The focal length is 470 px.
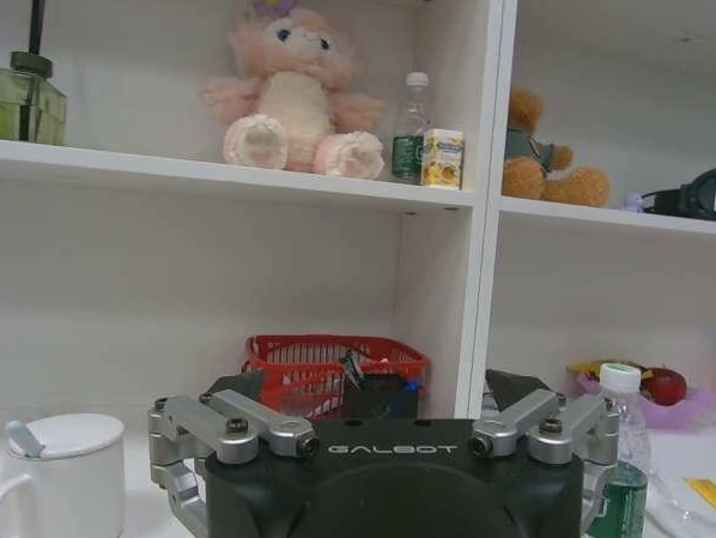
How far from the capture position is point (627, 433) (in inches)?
16.02

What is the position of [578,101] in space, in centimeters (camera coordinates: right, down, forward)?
(42.2, -32.1, 89.7)

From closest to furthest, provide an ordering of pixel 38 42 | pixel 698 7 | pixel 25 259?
1. pixel 38 42
2. pixel 25 259
3. pixel 698 7

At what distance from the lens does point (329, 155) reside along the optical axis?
564 millimetres

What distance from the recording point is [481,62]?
23.00 inches

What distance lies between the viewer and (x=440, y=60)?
0.70m

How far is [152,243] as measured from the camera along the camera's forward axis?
0.70 meters

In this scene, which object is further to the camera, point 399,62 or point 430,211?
point 399,62

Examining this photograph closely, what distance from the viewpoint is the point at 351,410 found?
56.0 cm

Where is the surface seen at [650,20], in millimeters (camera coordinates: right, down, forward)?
(479, -406, 767)

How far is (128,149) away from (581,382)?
0.87m

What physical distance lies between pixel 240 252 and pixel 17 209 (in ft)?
1.02

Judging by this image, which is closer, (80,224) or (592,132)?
(80,224)

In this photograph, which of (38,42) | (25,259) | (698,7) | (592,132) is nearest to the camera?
(38,42)

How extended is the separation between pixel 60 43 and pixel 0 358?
45.3 cm

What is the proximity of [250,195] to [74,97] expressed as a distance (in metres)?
0.30

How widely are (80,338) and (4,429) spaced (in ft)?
0.47

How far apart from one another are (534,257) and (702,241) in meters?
0.32

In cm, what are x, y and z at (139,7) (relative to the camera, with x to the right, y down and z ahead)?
(-31.7, -37.9, 67.5)

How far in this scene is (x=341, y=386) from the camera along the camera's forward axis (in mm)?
612

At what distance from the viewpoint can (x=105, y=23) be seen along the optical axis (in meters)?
0.67

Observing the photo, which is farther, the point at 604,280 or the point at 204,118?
the point at 604,280

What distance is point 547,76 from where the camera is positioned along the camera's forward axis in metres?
0.87
